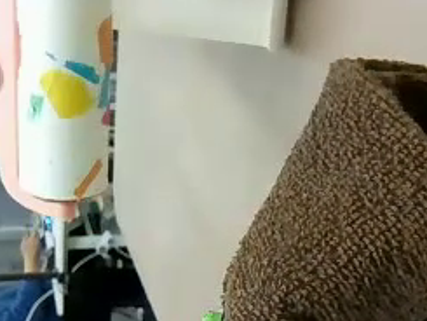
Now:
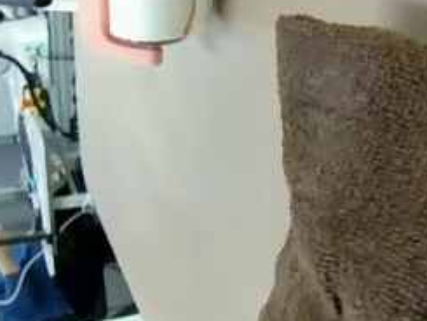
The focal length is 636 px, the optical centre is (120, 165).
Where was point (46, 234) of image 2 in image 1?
[58, 273]
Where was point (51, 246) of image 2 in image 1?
[62, 286]
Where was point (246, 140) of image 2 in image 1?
hidden
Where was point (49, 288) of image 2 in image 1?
out of view
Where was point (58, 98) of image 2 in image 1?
hidden
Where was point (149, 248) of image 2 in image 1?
[186, 277]
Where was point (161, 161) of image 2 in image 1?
[209, 189]
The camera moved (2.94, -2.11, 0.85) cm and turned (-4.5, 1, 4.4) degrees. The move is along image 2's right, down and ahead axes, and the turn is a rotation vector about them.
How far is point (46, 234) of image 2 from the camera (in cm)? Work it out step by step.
In image 1: (58, 273)
Lens distortion: small
Without the rotation = (58, 273) rotated by (4.5, -1, -4.4) degrees = (54, 227)
Parallax in x = 54 - 46 = 8 px, too small to triangulate
Depth ≈ 238.1 cm
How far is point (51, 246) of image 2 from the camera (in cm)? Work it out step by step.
In image 1: (62, 286)
Lens distortion: small
Without the rotation = (62, 286) rotated by (4.5, -1, -4.4) degrees = (59, 240)
Parallax in x = 59 - 51 = 8 px, too small to triangulate
Depth ≈ 241.1 cm
